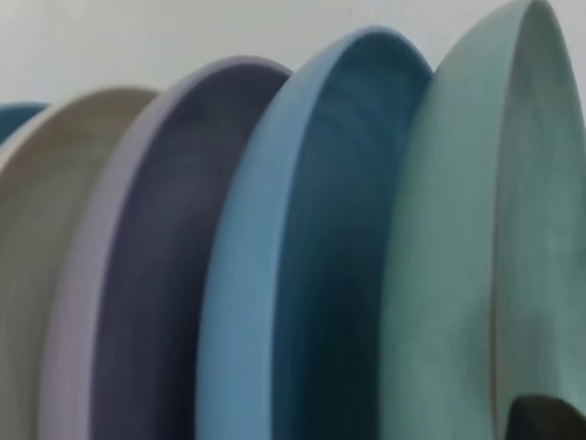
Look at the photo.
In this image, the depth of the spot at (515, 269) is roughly 0.308 metres.
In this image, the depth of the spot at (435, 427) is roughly 0.153 metres.
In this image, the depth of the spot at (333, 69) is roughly 0.215 metres.
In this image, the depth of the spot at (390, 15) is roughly 0.374 metres.
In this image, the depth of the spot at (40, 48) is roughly 0.432 metres.
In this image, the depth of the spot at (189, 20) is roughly 0.407 metres.
